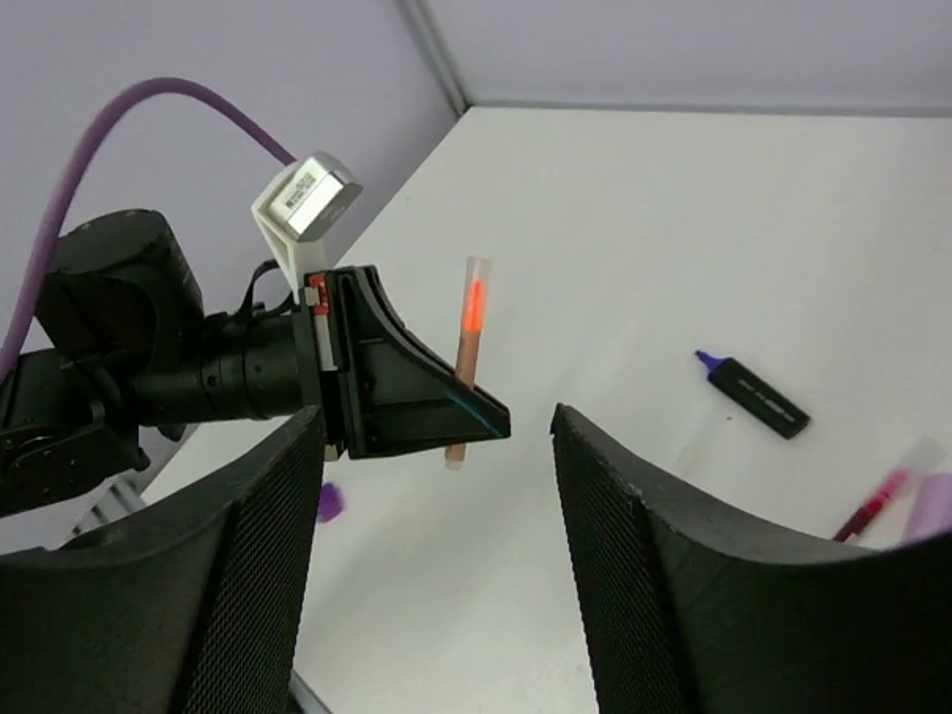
With respect to the light purple cap at (x=932, y=505), does a leftward slide of the gripper in the camera image move it away from it or toward it?
Options: toward it | away from it
away from it
Suppose someone pokes the light purple cap at (x=932, y=505) so it slides right in the picture; does it go away from the centre or toward the centre of the frame?
Options: toward the centre | away from the centre
away from the centre
